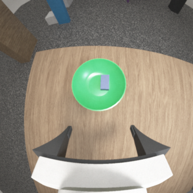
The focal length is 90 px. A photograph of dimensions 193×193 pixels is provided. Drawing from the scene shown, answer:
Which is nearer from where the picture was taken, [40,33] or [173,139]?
[173,139]

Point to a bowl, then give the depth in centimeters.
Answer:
(91, 85), 33.9 centimeters

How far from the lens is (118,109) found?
0.323 metres

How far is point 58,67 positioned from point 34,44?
153.3 cm

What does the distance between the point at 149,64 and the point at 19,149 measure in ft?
6.661

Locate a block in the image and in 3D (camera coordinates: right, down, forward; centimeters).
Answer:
(104, 82), at (2.7, -4.6, 30.8)

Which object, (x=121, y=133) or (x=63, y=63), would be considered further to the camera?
(x=63, y=63)

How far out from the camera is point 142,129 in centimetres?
30.4

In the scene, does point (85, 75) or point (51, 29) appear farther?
point (51, 29)

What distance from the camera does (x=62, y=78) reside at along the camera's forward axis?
359 mm

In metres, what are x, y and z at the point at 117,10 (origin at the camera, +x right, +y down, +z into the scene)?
(0.380, -1.669, 1.260)

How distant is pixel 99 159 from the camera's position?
0.998ft

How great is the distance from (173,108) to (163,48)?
1323 millimetres

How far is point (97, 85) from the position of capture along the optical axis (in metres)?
0.337

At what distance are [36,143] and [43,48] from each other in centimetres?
149.3

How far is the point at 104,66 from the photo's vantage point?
1.072ft

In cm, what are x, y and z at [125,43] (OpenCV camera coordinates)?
(39.3, -73.9, 113.7)

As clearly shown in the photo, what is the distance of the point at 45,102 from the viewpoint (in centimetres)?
35.3

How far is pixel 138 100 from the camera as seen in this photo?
320 mm
